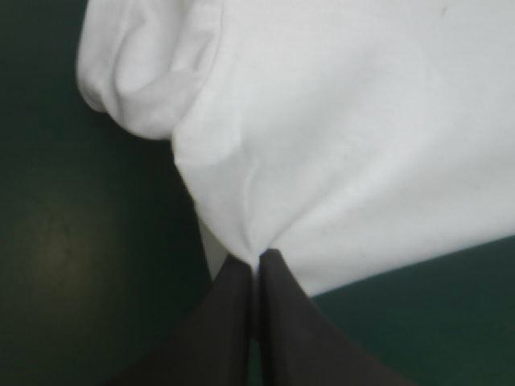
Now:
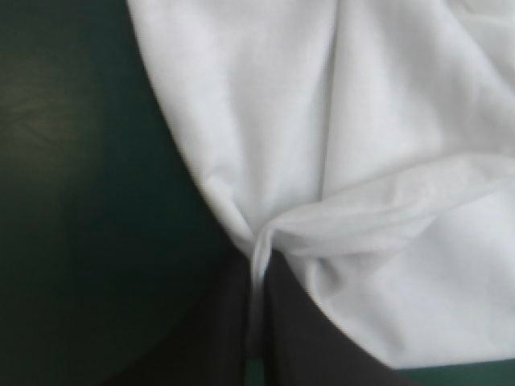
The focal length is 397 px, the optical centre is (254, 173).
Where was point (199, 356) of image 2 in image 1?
on the gripper
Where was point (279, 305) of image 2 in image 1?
on the gripper
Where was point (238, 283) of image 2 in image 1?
on the gripper
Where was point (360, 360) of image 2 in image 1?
on the gripper
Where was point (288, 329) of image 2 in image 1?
on the gripper
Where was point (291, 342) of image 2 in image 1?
on the gripper
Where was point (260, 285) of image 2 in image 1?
on the gripper
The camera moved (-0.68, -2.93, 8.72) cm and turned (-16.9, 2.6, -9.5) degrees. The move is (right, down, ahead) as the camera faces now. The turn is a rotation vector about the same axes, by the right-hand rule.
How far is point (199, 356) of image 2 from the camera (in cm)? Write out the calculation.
Match in image 1: it moves with the camera, so can't triangulate
Estimated depth ≈ 6.6 cm
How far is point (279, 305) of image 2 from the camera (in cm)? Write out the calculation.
Match in image 1: it moves with the camera, so can't triangulate
Estimated depth ≈ 8.5 cm
